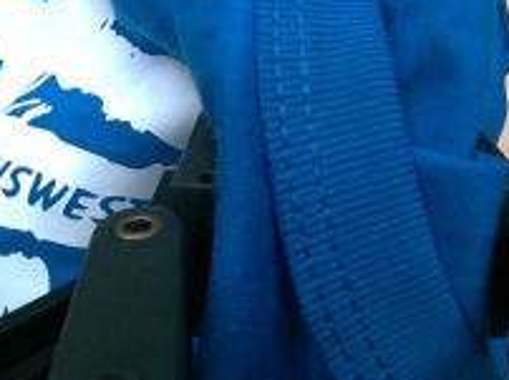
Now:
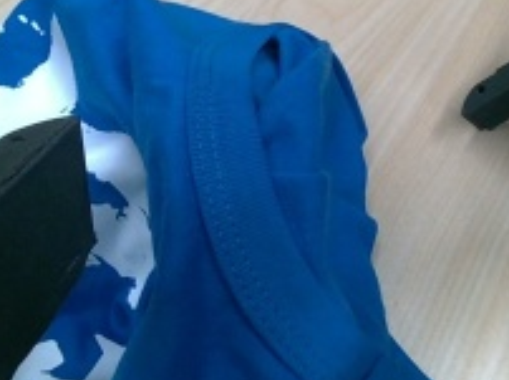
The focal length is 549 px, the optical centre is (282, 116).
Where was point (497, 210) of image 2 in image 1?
out of view
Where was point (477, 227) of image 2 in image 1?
out of view
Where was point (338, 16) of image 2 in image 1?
hidden
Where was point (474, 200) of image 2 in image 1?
out of view
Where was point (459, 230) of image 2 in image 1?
out of view
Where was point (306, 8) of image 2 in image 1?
hidden
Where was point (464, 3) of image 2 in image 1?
out of view
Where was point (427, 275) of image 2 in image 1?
out of view
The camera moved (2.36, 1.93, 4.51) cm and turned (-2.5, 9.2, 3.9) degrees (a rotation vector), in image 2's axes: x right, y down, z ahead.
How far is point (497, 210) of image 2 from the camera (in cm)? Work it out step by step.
Same point in image 1: out of view, so can't triangulate
Depth ≈ 20.6 cm
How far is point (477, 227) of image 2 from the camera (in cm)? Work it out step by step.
Same point in image 1: out of view, so can't triangulate
Depth ≈ 20.1 cm
